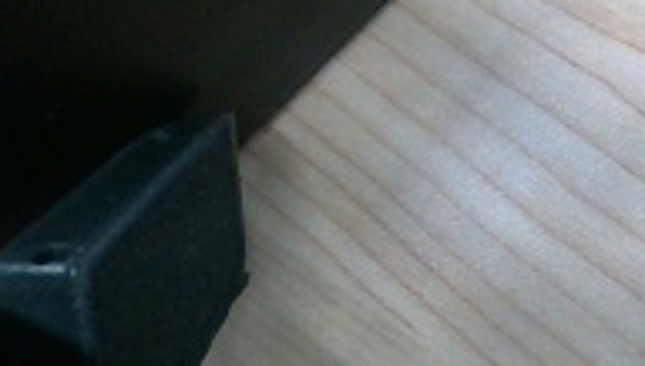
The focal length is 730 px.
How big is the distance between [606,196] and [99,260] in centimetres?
6.9

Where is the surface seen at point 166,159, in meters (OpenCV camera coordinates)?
(-0.015, -0.002, 0.076)

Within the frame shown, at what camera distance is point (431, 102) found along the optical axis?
0.110 metres

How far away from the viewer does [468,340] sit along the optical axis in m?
0.095

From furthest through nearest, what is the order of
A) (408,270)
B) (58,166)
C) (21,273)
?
(408,270)
(58,166)
(21,273)

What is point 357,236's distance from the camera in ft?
0.341

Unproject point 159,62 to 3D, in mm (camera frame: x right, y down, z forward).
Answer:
(-17, -13, 84)

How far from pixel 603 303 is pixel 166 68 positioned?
2.45 inches

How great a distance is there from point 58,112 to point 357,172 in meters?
0.044

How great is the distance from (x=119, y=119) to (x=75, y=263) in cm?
2.6

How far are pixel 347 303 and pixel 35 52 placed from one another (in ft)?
0.165

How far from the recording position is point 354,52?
116 millimetres

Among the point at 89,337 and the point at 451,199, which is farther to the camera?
the point at 451,199

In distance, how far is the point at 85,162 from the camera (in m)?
0.082

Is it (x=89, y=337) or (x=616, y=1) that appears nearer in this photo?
(x=89, y=337)

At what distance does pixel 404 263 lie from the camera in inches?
3.99

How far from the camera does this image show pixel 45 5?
68 mm

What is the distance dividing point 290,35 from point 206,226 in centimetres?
3.3

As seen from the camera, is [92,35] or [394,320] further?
[394,320]

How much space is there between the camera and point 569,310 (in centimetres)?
9.4

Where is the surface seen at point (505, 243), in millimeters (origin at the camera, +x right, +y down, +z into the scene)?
(25, 8, 100)

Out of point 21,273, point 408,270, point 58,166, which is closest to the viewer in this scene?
point 21,273

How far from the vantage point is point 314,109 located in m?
0.113
